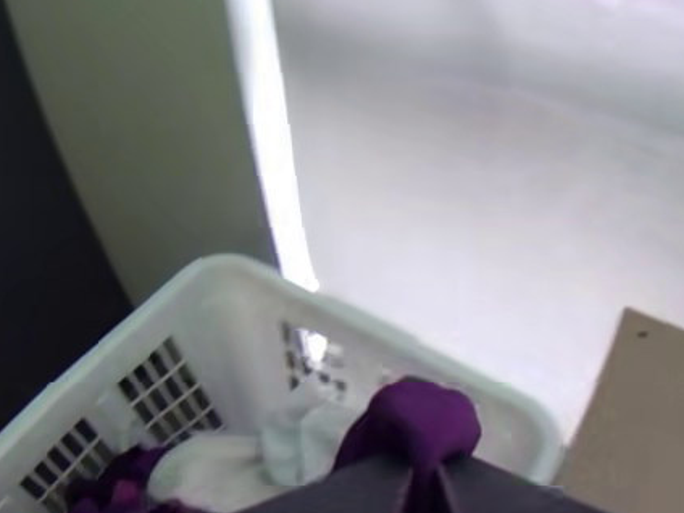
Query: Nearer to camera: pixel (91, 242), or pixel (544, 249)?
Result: Pixel (544, 249).
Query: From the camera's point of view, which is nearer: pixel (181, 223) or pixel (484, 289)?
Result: Pixel (484, 289).
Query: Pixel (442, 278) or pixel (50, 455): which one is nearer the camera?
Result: Pixel (50, 455).
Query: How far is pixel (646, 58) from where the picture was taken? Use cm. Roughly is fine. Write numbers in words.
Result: Thirty-six centimetres.
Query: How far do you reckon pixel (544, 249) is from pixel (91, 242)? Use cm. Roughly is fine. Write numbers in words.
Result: Ninety-four centimetres.
